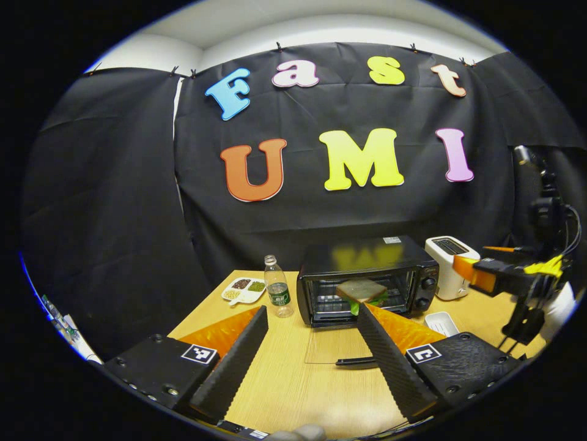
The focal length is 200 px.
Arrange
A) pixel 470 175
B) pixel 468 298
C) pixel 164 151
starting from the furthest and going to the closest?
1. pixel 164 151
2. pixel 470 175
3. pixel 468 298

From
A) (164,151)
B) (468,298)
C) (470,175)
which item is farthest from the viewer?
(164,151)

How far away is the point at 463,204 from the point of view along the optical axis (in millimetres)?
645

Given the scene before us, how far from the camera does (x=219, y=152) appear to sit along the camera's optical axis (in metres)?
0.82

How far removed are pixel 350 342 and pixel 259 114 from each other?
0.99 metres

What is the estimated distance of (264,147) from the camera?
31.03 inches

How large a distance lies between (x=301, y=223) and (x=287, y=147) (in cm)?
36.9

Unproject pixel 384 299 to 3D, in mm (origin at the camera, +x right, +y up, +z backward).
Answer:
(221, -225, -410)

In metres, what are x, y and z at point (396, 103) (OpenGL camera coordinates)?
(0.451, 0.620, -0.652)

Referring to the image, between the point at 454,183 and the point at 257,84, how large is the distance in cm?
107.1

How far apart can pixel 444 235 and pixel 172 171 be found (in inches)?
52.71

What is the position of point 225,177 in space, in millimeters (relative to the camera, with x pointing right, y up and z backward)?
(-310, 218, -833)

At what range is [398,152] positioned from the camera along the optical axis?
70.1cm

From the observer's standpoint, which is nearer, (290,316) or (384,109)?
(290,316)

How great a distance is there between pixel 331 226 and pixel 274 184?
0.31m

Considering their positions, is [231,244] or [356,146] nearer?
[356,146]

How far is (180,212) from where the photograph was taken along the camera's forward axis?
84.2 cm

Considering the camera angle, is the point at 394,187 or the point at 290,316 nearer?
the point at 290,316

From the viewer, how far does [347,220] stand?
78.3cm

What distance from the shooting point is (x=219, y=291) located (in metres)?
0.66

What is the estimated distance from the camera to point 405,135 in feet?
2.23

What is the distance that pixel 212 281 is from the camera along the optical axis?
3.124ft

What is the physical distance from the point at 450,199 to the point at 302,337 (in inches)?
33.71
